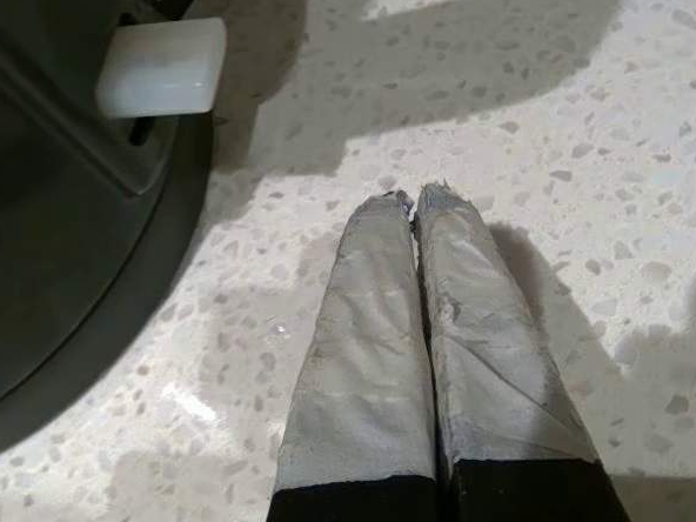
Q1. The point at (185,422) — depth? Tell me briefly.
A1. Roughly 159mm.

Q2. Is the point at (648,457) farther from the camera than the point at (218,218)? Reply YES or NO.
A2. NO.

Q3. In terms of distance to the camera, which is greater: the point at (436,211) or the point at (548,306)? Tell me briefly.
A3. It would be the point at (548,306).

Q4. What distance separates the point at (686,253) from the camera? Tell me briefly.
A4. 148mm from the camera.

Q5. How much distance separates the camera from the point at (683,126)? Tell me briefly.
A5. 161mm.

